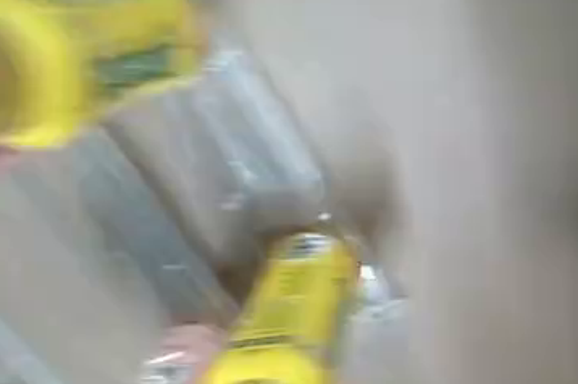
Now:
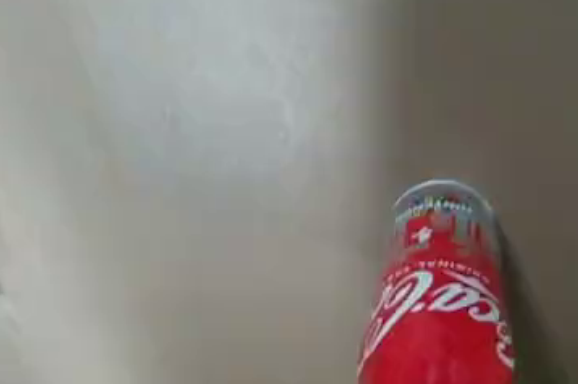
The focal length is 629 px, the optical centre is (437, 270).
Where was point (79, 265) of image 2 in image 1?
[456, 270]
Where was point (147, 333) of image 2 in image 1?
[494, 315]
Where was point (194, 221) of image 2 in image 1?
[542, 231]
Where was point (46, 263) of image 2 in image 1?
[432, 271]
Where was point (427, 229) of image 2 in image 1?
out of view
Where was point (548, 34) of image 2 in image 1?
out of view
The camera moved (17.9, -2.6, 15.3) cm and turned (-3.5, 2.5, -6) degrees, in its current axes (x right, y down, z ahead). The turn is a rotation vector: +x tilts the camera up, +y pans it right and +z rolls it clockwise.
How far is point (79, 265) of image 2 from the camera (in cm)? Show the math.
In image 1: (456, 270)
Lens distortion: small
With the camera's turn undone = (456, 270) rotated by (3.5, -2.5, 6) degrees = (431, 232)
Parallax in x = 431 - 79 = 352 px
Pixels from centre = 431 - 437 = -6 px
Depth = (focal length × move right - pixels from centre × move ahead) / parallax = (629 × 17.9 - (-6) × 15.3) / 352 = (11259.1 - (-91.8)) / 352 = 11350.9 / 352 = 32.2 cm
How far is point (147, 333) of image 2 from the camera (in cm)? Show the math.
In image 1: (494, 315)
Lens distortion: small
With the camera's turn undone = (494, 315) rotated by (3.5, -2.5, 6) degrees = (463, 281)
Parallax in x = 463 - 147 = 316 px
Pixels from centre = 463 - 437 = 26 px
Depth = (focal length × move right - pixels from centre × move ahead) / parallax = (629 × 17.9 - 26 × 15.3) / 316 = (11259.1 - 397.8) / 316 = 10861.3 / 316 = 34.4 cm
